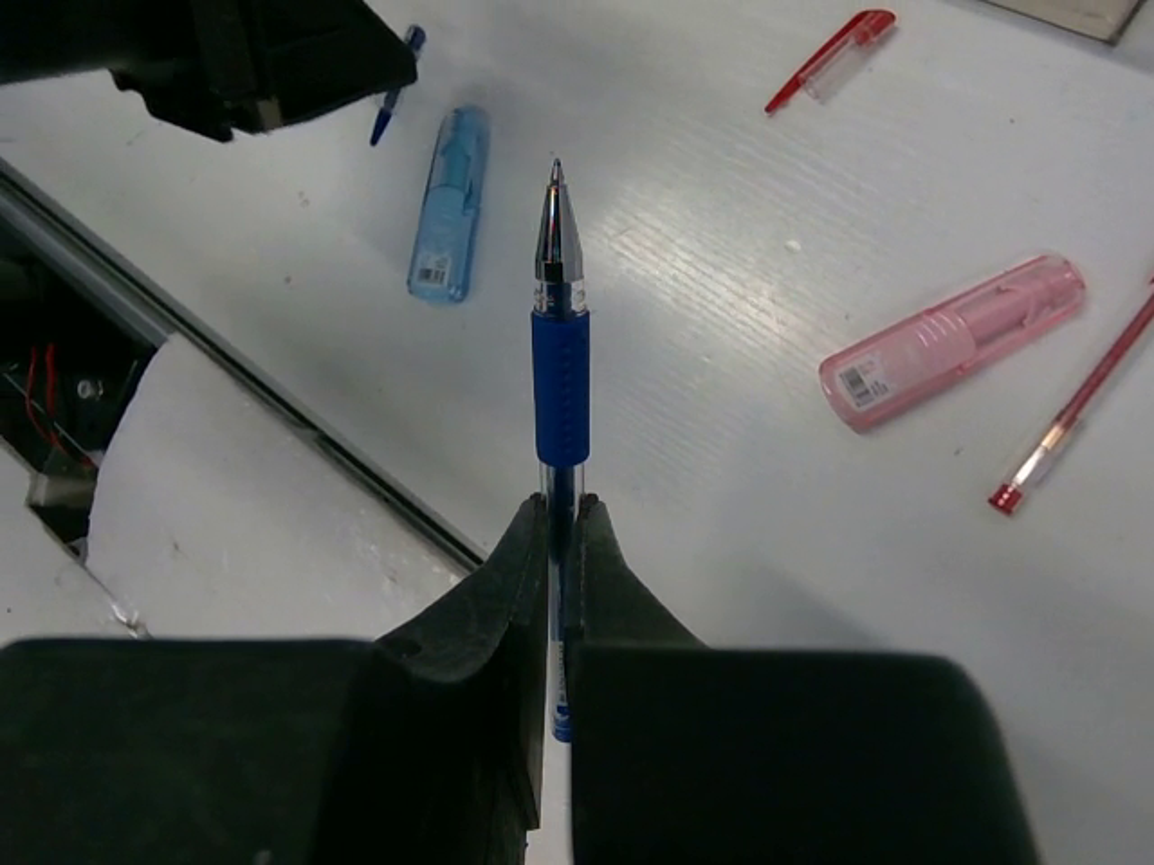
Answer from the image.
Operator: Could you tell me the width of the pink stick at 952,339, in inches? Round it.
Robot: roughly 1 inch
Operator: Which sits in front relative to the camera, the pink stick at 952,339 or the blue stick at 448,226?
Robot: the pink stick
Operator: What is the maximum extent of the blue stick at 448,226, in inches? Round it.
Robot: roughly 3 inches
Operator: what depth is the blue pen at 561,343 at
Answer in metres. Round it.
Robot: roughly 0.12 metres
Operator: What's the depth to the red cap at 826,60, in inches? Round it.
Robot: roughly 10 inches
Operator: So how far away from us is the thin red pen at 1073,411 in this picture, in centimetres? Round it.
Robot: roughly 22 centimetres
